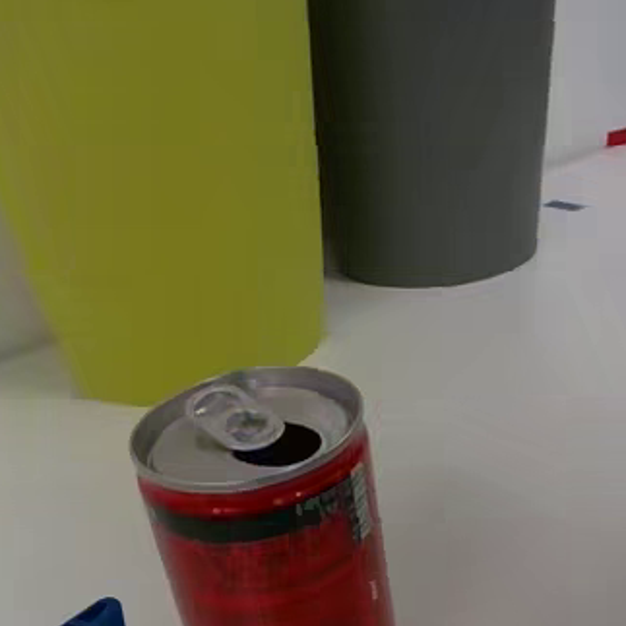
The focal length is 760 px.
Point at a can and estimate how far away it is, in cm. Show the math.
Pixel: (280, 582)
Opposite edges: (179, 609), (384, 561)
Size in pixels = √((384 - 179)² + (609 - 561)²) = 211 px
True size ≈ 4.9 cm
Depth = focal length × true size / size in pixels = 760 × 4.9 / 211 = 17.6 cm
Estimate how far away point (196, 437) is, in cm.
17.2
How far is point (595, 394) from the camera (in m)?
0.376
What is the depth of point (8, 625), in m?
0.268
